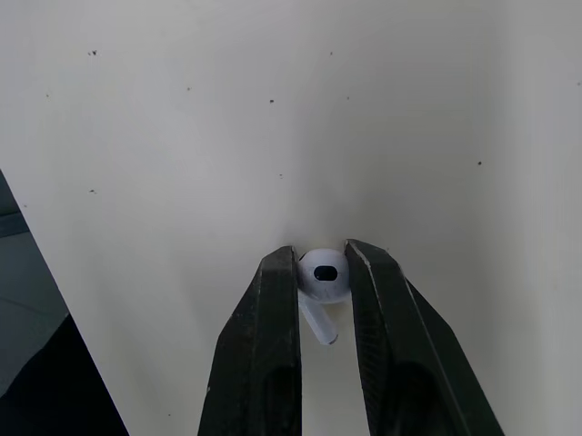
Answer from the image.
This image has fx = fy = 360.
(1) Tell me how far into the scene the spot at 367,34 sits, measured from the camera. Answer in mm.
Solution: The spot at 367,34 appears at a camera distance of 85 mm.
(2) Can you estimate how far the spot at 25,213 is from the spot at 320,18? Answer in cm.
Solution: A string stretched from the spot at 320,18 to the spot at 25,213 would measure 10.4 cm.
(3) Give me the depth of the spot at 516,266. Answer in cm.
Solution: Looking through the camera, the spot at 516,266 is about 10.2 cm away.
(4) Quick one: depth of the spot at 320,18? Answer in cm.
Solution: Measured from the camera, the spot at 320,18 is 8.4 cm away.
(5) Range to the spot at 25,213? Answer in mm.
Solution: The spot at 25,213 appears at a camera distance of 109 mm.
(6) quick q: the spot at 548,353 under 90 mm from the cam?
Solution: No.
